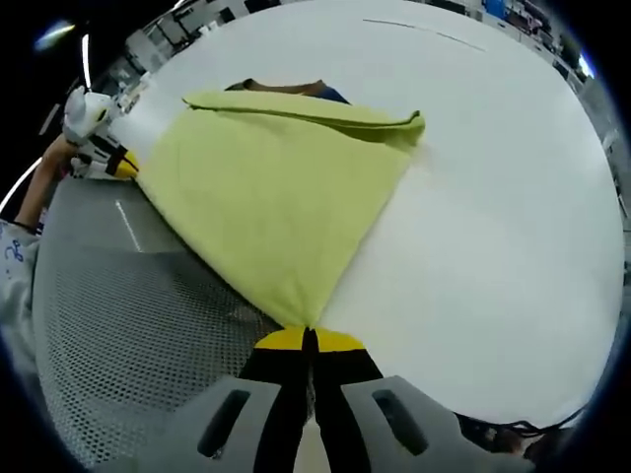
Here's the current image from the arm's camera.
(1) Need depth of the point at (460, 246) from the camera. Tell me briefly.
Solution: 11.5 centimetres, roughly.
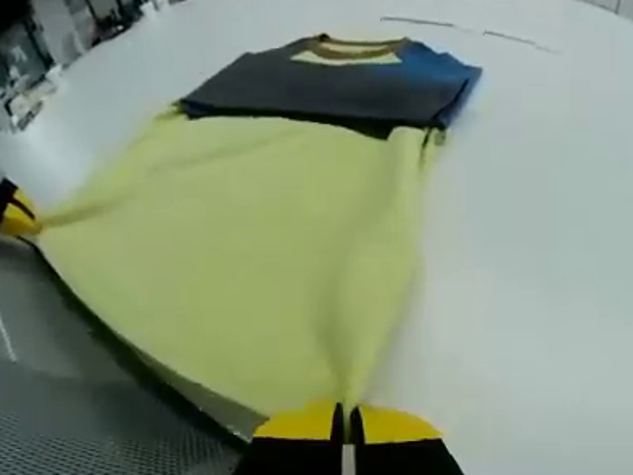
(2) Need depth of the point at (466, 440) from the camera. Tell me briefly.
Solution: 13.0 centimetres, roughly.
